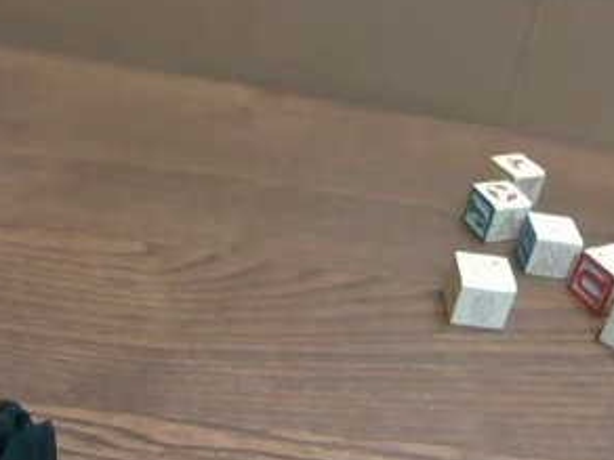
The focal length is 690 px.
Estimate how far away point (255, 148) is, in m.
0.508
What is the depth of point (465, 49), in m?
0.596
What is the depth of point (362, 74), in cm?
61.0
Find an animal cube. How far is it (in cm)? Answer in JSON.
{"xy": [480, 286], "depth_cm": 36.1}
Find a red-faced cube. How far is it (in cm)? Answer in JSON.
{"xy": [610, 265], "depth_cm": 40.0}
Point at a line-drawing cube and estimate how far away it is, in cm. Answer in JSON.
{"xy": [549, 238], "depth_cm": 41.6}
